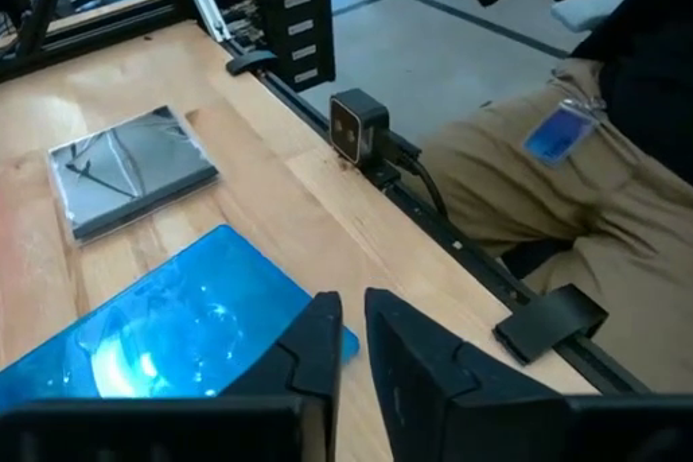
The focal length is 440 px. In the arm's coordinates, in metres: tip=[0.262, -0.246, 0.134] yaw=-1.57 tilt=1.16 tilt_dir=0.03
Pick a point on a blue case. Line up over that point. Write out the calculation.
Blue case: pixel (164, 334)
Spot straight below the gripper: below the picture
Offset right in the picture ≈ -0.108 m
Offset up in the picture ≈ 0.076 m
Picture right, in the arm's axes = (cos(yaw), sin(yaw)) = (cos(-1.57), sin(-1.57)) = (0.001, -1.000)
Picture up, in the arm's axes = (-sin(yaw), cos(yaw)) = (1.000, 0.001)
Move = offset right * picture right + offset up * picture up = -0.108 * (0.001, -1.000) + 0.076 * (1.000, 0.001) = (0.076, 0.108) m
New position = tip + move = (0.262, -0.246) + (0.076, 0.108) = (0.338, -0.138) m
Distance to move = sqrt(0.076^2 + 0.108^2) = 0.132 m
Lined up before moving (within 0.02 m)? 0.132 >= 0.02, so no
